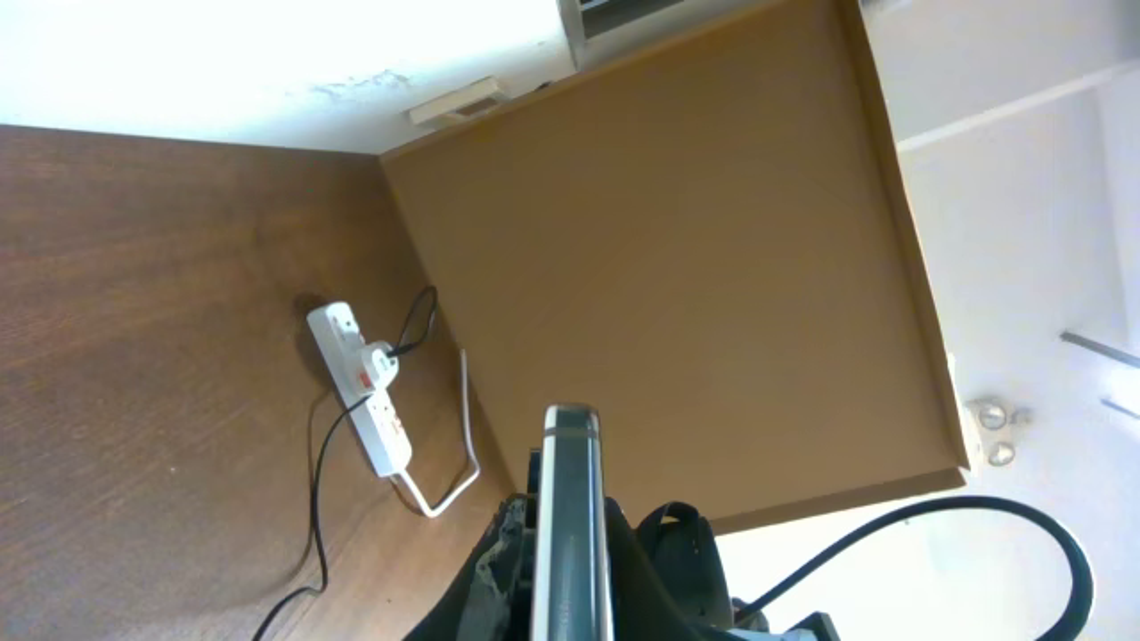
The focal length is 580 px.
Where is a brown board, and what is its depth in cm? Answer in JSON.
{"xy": [659, 216], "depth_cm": 94.1}
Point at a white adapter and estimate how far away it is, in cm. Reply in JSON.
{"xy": [362, 365], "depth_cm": 61.9}
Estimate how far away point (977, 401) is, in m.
2.629
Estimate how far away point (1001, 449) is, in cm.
267.1
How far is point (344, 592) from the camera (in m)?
0.541
